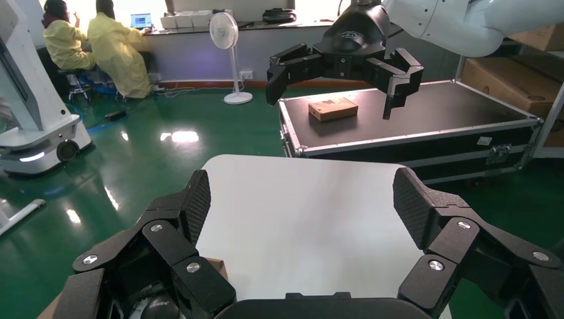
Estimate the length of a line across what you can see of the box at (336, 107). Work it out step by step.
Physical span ≈ 27.5 cm
Edges: (310, 113), (355, 104)
Apparent span = sqrt((355 - 310)^2 + (113 - 104)^2) = 46 px
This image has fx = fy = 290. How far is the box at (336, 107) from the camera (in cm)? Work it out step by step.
Distance = focal length * physical span / apparent span = 290 * 27.5 / 46 = 173.4 cm
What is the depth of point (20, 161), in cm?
218.4
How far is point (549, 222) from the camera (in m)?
1.64
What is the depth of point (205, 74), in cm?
378.1
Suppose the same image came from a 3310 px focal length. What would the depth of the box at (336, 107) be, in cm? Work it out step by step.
Distance = focal length * physical span / apparent span = 3310 * 27.5 / 46 = 1978.8 cm
